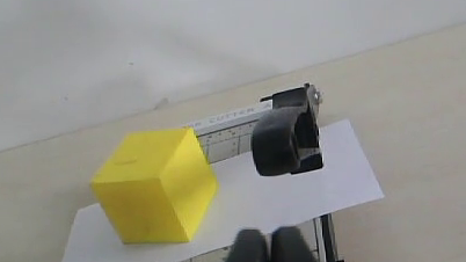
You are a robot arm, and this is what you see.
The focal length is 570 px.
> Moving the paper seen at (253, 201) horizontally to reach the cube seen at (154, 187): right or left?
left
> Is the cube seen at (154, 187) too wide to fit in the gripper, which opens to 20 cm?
no
